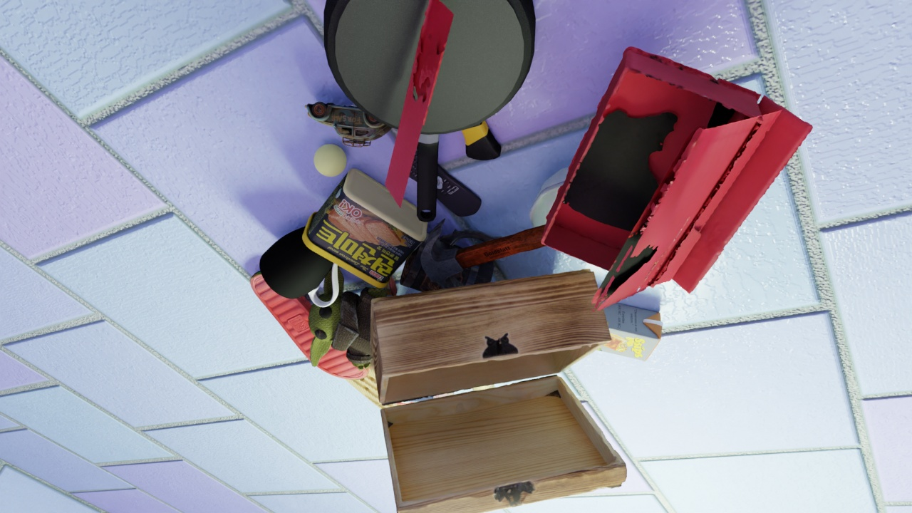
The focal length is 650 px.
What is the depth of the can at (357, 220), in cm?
85.5
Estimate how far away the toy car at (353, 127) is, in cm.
74.5
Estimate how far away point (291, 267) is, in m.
0.891
